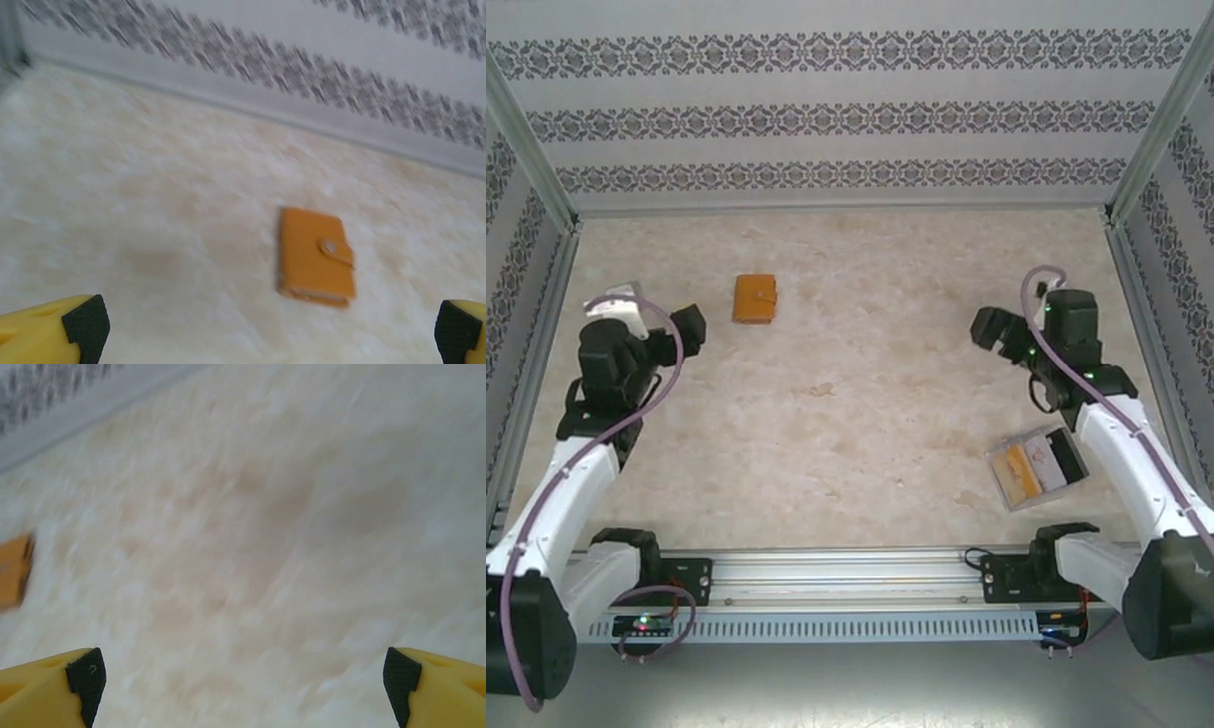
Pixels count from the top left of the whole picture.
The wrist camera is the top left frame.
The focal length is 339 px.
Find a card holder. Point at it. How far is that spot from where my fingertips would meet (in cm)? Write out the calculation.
Where the fingertips would meet: pixel (271, 314), depth: about 9.4 cm
Card holder: pixel (315, 266), depth: about 34.2 cm
Ahead = object depth - fingertip depth = 34.2 - 9.4 = 24.8 cm
Right of the fingertips: about 4.6 cm
Down from the fingertips: about 4.2 cm
Total distance = sqrt(ahead^2 + right^2 + down^2) = sqrt(24.8^2 + 4.6^2 + 4.2^2) = 25.6 cm
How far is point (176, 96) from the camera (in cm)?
50.0
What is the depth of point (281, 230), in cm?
38.4
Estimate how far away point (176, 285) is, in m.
0.304
